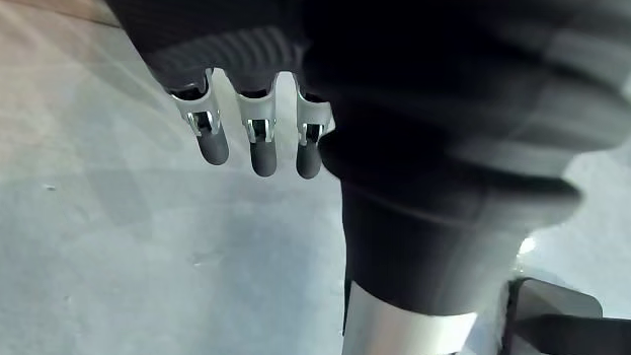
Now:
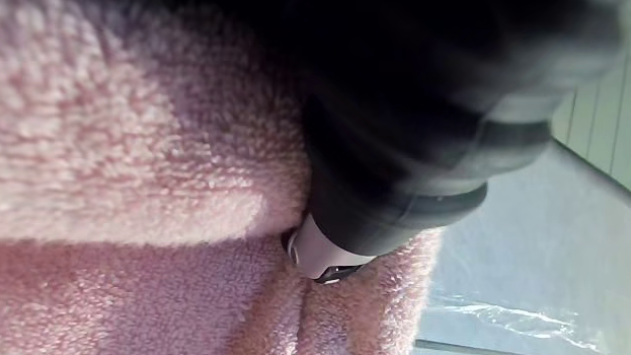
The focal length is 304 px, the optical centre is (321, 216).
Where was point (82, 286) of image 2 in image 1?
out of view
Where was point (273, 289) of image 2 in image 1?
out of view
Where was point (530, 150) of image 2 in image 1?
moved
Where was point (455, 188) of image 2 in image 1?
moved
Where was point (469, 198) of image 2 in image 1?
on the gripper
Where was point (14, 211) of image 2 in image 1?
out of view
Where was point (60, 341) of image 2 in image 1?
out of view
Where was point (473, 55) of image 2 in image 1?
on the gripper
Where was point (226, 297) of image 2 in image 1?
out of view
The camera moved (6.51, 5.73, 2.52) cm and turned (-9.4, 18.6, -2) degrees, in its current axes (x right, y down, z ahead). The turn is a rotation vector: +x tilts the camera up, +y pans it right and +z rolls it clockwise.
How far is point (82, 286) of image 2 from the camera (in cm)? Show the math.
Match in image 1: out of view, so can't triangulate
Depth by eye ~ 9.2 cm
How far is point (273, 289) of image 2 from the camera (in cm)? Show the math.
Match in image 1: out of view, so can't triangulate
Depth by eye ~ 10.4 cm
